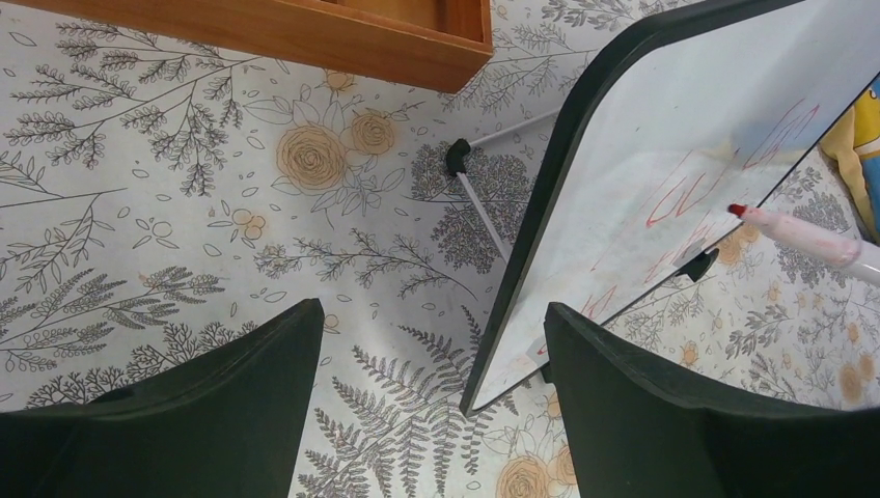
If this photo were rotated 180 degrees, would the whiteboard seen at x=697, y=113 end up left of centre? Yes.
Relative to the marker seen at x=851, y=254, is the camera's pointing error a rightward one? No.
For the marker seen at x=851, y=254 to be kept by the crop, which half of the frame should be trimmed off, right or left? Left.
